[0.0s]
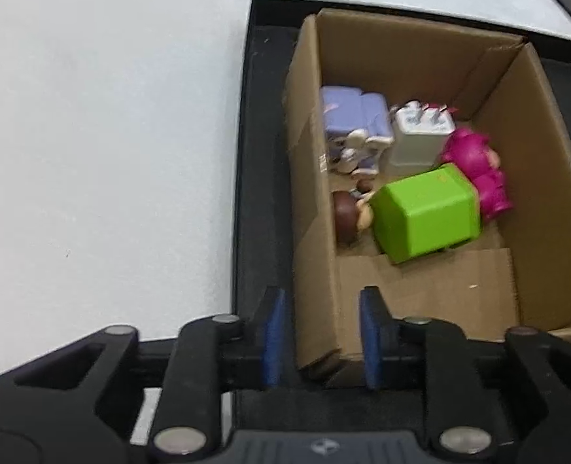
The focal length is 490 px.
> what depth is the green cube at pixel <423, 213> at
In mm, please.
~273mm
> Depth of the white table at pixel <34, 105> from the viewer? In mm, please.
~342mm
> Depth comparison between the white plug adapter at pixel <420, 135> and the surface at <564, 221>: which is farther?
the white plug adapter at pixel <420, 135>
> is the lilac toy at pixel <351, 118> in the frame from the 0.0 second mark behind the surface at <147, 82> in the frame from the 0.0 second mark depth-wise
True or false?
false
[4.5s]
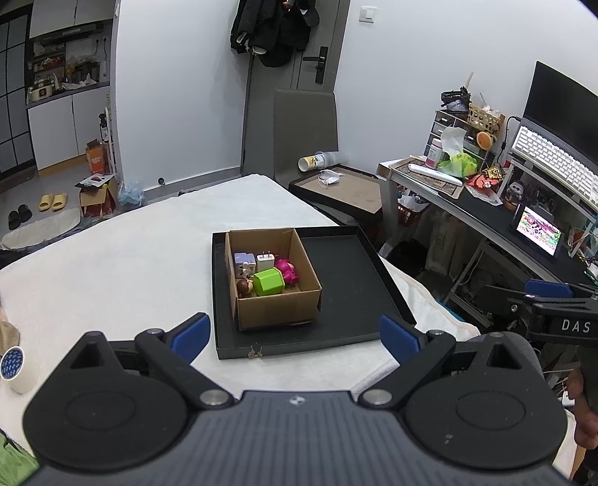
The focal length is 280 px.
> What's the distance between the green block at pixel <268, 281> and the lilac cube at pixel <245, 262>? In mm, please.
~75mm
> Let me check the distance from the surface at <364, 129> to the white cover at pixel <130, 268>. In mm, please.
~1137mm
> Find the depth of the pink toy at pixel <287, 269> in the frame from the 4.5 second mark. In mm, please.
~610mm
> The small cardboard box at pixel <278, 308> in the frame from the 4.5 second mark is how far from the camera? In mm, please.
~495mm
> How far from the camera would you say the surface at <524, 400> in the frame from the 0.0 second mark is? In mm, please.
~76mm
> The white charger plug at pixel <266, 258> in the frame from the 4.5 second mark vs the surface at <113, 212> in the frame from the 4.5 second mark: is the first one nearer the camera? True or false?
true
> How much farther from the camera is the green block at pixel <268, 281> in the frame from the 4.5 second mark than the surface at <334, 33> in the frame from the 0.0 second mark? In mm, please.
274mm
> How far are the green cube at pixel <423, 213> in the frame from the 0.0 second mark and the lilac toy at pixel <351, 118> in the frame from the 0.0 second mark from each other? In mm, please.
~76mm
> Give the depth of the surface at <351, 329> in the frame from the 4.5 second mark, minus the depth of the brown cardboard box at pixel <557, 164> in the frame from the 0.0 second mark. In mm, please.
300mm
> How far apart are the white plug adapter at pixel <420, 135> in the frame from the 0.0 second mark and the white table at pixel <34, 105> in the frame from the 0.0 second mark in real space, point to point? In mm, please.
~292mm
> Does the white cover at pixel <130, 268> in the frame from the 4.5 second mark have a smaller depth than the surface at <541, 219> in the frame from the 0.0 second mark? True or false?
false
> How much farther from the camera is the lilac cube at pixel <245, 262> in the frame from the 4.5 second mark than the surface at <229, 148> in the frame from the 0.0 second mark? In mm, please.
251mm
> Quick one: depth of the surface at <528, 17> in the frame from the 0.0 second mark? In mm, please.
~448mm
